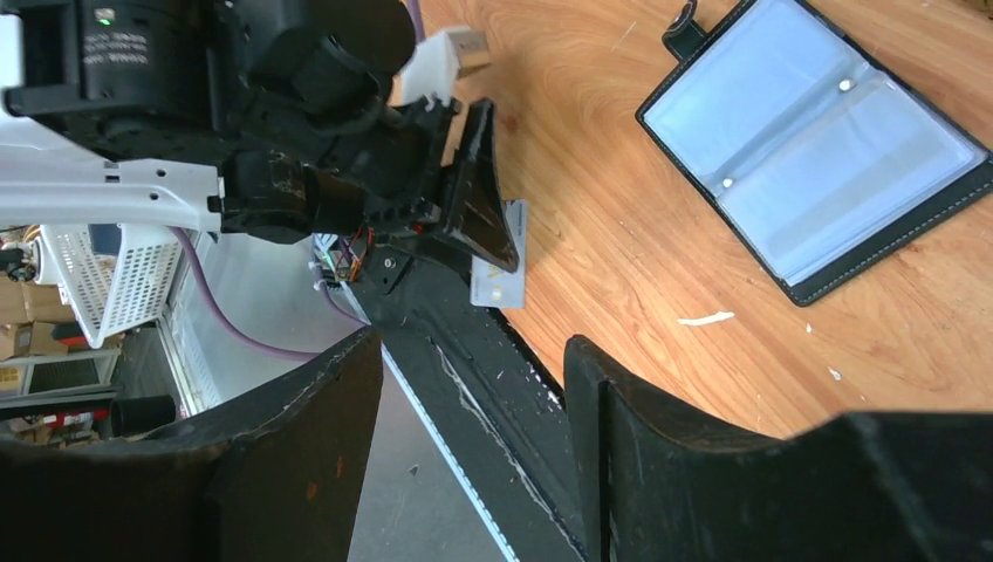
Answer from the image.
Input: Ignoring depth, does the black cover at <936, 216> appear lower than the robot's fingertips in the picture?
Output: No.
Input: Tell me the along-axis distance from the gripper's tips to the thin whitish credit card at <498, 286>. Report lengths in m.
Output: 0.17 m.
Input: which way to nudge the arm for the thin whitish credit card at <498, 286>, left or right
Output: Right.
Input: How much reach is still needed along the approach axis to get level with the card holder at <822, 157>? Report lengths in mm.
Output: 132 mm.
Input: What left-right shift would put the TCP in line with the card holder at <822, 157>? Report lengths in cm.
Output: Right 18 cm.
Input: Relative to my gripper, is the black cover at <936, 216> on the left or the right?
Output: Right.
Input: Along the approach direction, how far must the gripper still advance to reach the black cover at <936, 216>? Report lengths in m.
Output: 0.09 m.
